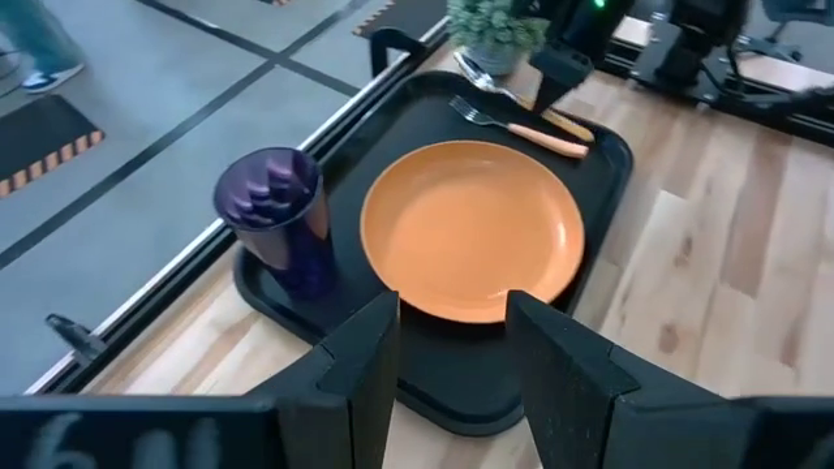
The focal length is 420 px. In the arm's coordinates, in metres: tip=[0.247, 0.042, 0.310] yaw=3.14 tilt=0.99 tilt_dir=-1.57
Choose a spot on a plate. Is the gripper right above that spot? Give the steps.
Plate: pixel (473, 233)
Going straight down, the gripper lands: below the picture
Gap right in the picture ~ 0.053 m
Gap up in the picture ~ 0.260 m
Picture right, in the arm's axes = (cos(yaw), sin(yaw)) = (cos(3.14), sin(3.14)) = (-1.000, 0.002)
Picture up, in the arm's axes = (-sin(yaw), cos(yaw)) = (-0.002, -1.000)
Move = gap right * picture right + gap up * picture up = 0.053 * (-1.000, 0.002) + 0.260 * (-0.002, -1.000) = (-0.054, -0.260) m
New position = tip + move = (0.247, 0.042) + (-0.054, -0.260) = (0.193, -0.218) m
Distance to move = sqrt((-0.054)**2 + (-0.260)**2) = 0.266 m
Lined up (within 0.02 m)? 0.266 >= 0.02, so no
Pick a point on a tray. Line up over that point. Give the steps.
Tray: pixel (459, 384)
Going straight down, the gripper lands: below the picture
Gap right in the picture ~ 0.027 m
Gap up in the picture ~ 0.082 m
Picture right, in the arm's axes = (cos(yaw), sin(yaw)) = (cos(3.14), sin(3.14)) = (-1.000, 0.002)
Picture up, in the arm's axes = (-sin(yaw), cos(yaw)) = (-0.002, -1.000)
Move = gap right * picture right + gap up * picture up = 0.027 * (-1.000, 0.002) + 0.082 * (-0.002, -1.000) = (-0.027, -0.082) m
New position = tip + move = (0.247, 0.042) + (-0.027, -0.082) = (0.220, -0.040) m
Distance to move = sqrt((-0.027)**2 + (-0.082)**2) = 0.086 m
Lined up before moving (within 0.02 m)? 0.086 >= 0.02, so no
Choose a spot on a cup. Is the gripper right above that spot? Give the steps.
Cup: pixel (270, 201)
Going straight down, the gripper lands: below the picture
Gap right in the picture ~ -0.147 m
Gap up in the picture ~ 0.206 m
Picture right, in the arm's axes = (cos(yaw), sin(yaw)) = (cos(3.14), sin(3.14)) = (-1.000, 0.002)
Picture up, in the arm's axes = (-sin(yaw), cos(yaw)) = (-0.002, -1.000)
Move = gap right * picture right + gap up * picture up = -0.147 * (-1.000, 0.002) + 0.206 * (-0.002, -1.000) = (0.147, -0.206) m
New position = tip + move = (0.247, 0.042) + (0.147, -0.206) = (0.394, -0.164) m
Distance to move = sqrt(0.147**2 + (-0.206)**2) = 0.253 m
Lined up (within 0.02 m)? 0.253 >= 0.02, so no
